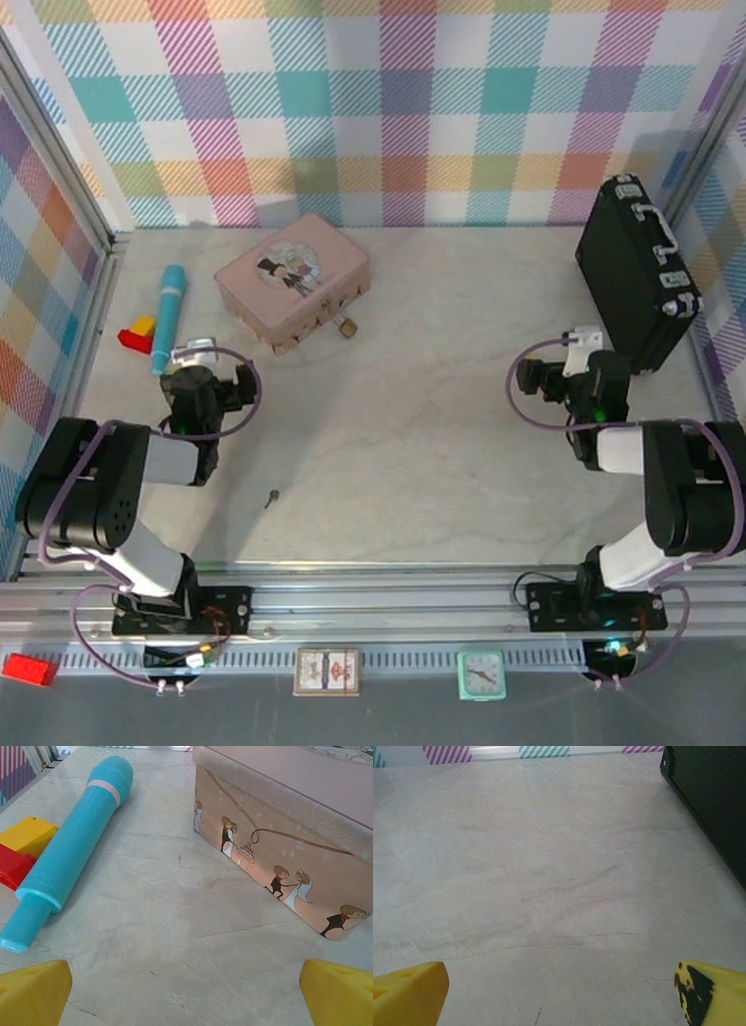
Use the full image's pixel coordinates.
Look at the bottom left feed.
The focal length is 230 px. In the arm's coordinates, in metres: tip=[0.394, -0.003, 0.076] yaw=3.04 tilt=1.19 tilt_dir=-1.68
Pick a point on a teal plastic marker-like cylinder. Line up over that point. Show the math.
Teal plastic marker-like cylinder: at (71, 863)
Spot straight below the gripper: (182, 1011)
Offset right in the picture: about -0.088 m
Offset up in the picture: about 0.099 m
Picture right, in the arm's axes = (cos(yaw), sin(yaw)) = (cos(3.04), sin(3.04)) = (-0.995, 0.101)
Picture up, in the arm's axes = (-sin(yaw), cos(yaw)) = (-0.101, -0.995)
Move = offset right * picture right + offset up * picture up = -0.088 * (-0.995, 0.101) + 0.099 * (-0.101, -0.995) = (0.078, -0.107) m
Target = tip + move = (0.394, -0.003) + (0.078, -0.107) = (0.472, -0.110) m
Length of the move = sqrt(0.078^2 + (-0.107)^2) = 0.132 m
Lined up to begin with (within 0.02 m)? 0.132 >= 0.02, so no
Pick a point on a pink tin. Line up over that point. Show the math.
Pink tin: at (291, 822)
Spot straight below the gripper: (182, 1011)
Offset right in the picture: about 0.067 m
Offset up in the picture: about 0.088 m
Picture right, in the arm's axes = (cos(yaw), sin(yaw)) = (cos(3.04), sin(3.04)) = (-0.995, 0.101)
Picture up, in the arm's axes = (-sin(yaw), cos(yaw)) = (-0.101, -0.995)
Move = offset right * picture right + offset up * picture up = 0.067 * (-0.995, 0.101) + 0.088 * (-0.101, -0.995) = (-0.076, -0.081) m
Target = tip + move = (0.394, -0.003) + (-0.076, -0.081) = (0.318, -0.084) m
Length of the move = sqrt((-0.076)^2 + (-0.081)^2) = 0.111 m
Lined up to begin with (within 0.02 m)? 0.111 >= 0.02, so no
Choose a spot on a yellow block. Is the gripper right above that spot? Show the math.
Yellow block: at (26, 833)
Spot straight below the gripper: (182, 1011)
Offset right in the picture: about -0.133 m
Offset up in the picture: about 0.127 m
Picture right, in the arm's axes = (cos(yaw), sin(yaw)) = (cos(3.04), sin(3.04)) = (-0.995, 0.101)
Picture up, in the arm's axes = (-sin(yaw), cos(yaw)) = (-0.101, -0.995)
Move = offset right * picture right + offset up * picture up = -0.133 * (-0.995, 0.101) + 0.127 * (-0.101, -0.995) = (0.120, -0.140) m
Target = tip + move = (0.394, -0.003) + (0.120, -0.140) = (0.514, -0.143) m
Length of the move = sqrt(0.120^2 + (-0.140)^2) = 0.184 m
Lined up (within 0.02 m)? 0.184 >= 0.02, so no
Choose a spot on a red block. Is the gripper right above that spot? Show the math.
Red block: at (12, 866)
Spot straight below the gripper: (182, 1011)
Offset right in the picture: about -0.129 m
Offset up in the picture: about 0.090 m
Picture right, in the arm's axes = (cos(yaw), sin(yaw)) = (cos(3.04), sin(3.04)) = (-0.995, 0.101)
Picture up, in the arm's axes = (-sin(yaw), cos(yaw)) = (-0.101, -0.995)
Move = offset right * picture right + offset up * picture up = -0.129 * (-0.995, 0.101) + 0.090 * (-0.101, -0.995) = (0.119, -0.103) m
Target = tip + move = (0.394, -0.003) + (0.119, -0.103) = (0.513, -0.106) m
Length of the move = sqrt(0.119^2 + (-0.103)^2) = 0.157 m
Lined up (within 0.02 m)? 0.157 >= 0.02, so no
